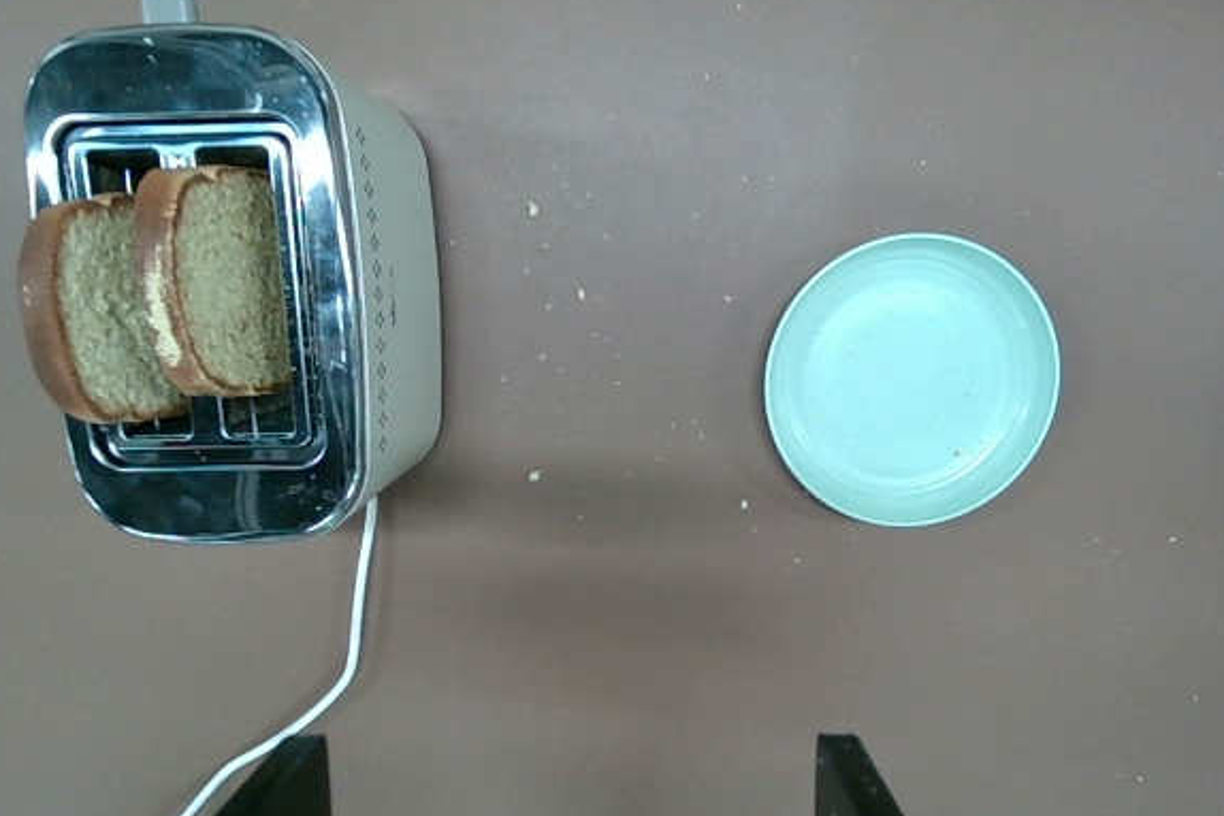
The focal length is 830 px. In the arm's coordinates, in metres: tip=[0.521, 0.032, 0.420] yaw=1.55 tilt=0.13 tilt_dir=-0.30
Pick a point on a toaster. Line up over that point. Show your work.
Toaster: at (173, 90)
Going straight down, the gripper lands at: (633, 401)
Gap right in the picture ≈ -0.202 m
Gap up in the picture ≈ 0.176 m
Picture right, in the arm's axes = (cos(yaw), sin(yaw)) = (cos(1.55), sin(1.55)) = (0.021, 1.000)
Picture up, in the arm's axes = (-sin(yaw), cos(yaw)) = (-1.000, 0.021)
Move = gap right × picture right + gap up × picture up = -0.202 × (0.021, 1.000) + 0.176 × (-1.000, 0.021) = (-0.180, -0.198) m
New position = tip + move = (0.521, 0.032) + (-0.180, -0.198) = (0.341, -0.166) m
Length of the move = √((-0.180)² + (-0.198)²) = 0.268 m
Lined up to begin with (within 0.02 m)? 0.268 ≥ 0.02, so no
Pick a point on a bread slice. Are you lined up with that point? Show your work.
Bread slice: at (92, 350)
Going straight down, the gripper lands at: (633, 401)
Gap right in the picture ≈ -0.233 m
Gap up in the picture ≈ 0.061 m
Picture right, in the arm's axes = (cos(yaw), sin(yaw)) = (cos(1.55), sin(1.55)) = (0.021, 1.000)
Picture up, in the arm's axes = (-sin(yaw), cos(yaw)) = (-1.000, 0.021)
Move = gap right × picture right + gap up × picture up = -0.233 × (0.021, 1.000) + 0.061 × (-1.000, 0.021) = (-0.066, -0.232) m
New position = tip + move = (0.521, 0.032) + (-0.066, -0.232) = (0.455, -0.200) m
Length of the move = √((-0.066)² + (-0.232)²) = 0.241 m
Lined up (within 0.02 m)? 0.241 ≥ 0.02, so no
